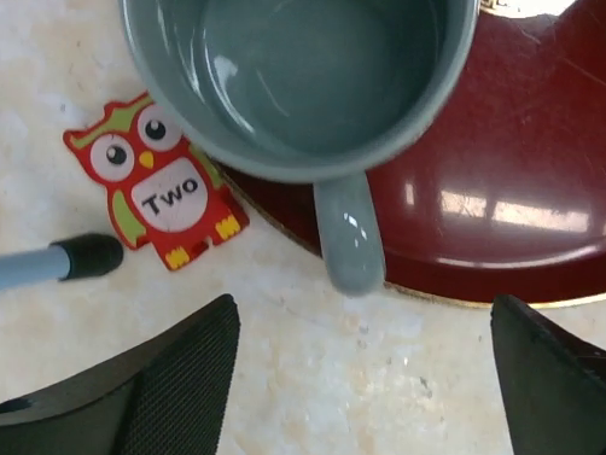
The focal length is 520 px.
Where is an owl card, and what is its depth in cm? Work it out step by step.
Position in the image: (156, 181)
Edges: (105, 106), (200, 253)
Size in the image = √((200 − 105)² + (253 − 106)²) = 175 px
Real size ≈ 6.8 cm
Depth = focal length × real size / size in the image = 520 × 6.8 / 175 = 20.2 cm
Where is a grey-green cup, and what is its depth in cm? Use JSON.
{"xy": [297, 48], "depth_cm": 20.2}
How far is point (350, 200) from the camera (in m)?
0.15
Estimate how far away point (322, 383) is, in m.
0.25
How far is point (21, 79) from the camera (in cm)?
21.6
